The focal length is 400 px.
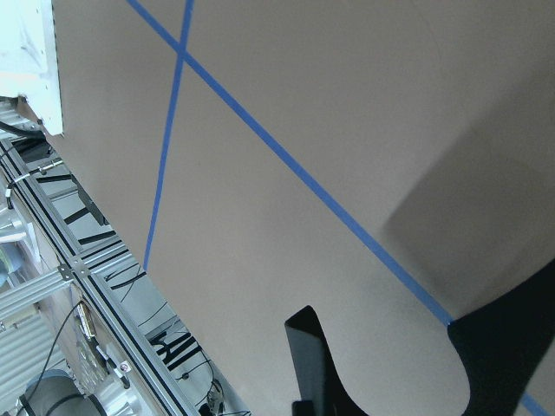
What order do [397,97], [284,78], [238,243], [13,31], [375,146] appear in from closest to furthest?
1. [397,97]
2. [375,146]
3. [284,78]
4. [238,243]
5. [13,31]

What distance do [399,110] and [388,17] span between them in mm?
56

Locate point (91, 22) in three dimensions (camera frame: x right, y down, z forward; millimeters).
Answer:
(-228, -227, 489)

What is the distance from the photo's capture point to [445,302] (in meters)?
0.291

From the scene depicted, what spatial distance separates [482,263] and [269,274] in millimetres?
230

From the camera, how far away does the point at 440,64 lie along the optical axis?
0.753 feet

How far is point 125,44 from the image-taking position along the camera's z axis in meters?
0.455

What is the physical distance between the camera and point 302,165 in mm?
337

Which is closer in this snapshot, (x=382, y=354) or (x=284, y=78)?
(x=284, y=78)

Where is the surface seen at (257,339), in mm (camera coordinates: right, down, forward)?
(-26, 169, 510)

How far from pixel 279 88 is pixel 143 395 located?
1126mm

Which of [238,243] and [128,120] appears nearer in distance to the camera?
[238,243]

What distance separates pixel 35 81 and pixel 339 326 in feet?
1.975

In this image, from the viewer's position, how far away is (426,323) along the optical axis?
0.311 m

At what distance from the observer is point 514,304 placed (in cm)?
25.2

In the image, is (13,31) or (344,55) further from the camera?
(13,31)

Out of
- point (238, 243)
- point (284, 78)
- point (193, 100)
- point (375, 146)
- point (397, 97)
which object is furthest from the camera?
point (238, 243)

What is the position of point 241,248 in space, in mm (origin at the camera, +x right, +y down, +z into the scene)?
(-41, 48, 455)

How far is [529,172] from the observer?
8.64 inches

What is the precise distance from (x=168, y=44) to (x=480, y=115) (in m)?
0.306

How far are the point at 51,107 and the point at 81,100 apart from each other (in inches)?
4.04

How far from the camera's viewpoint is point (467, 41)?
0.706 ft

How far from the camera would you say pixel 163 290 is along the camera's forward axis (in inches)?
26.49
